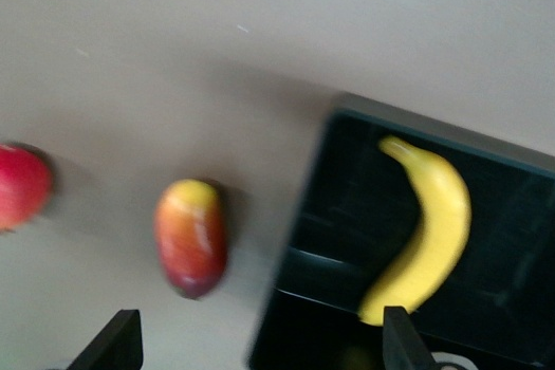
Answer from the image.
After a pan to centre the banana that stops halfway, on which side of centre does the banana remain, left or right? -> right
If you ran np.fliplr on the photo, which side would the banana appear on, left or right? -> left
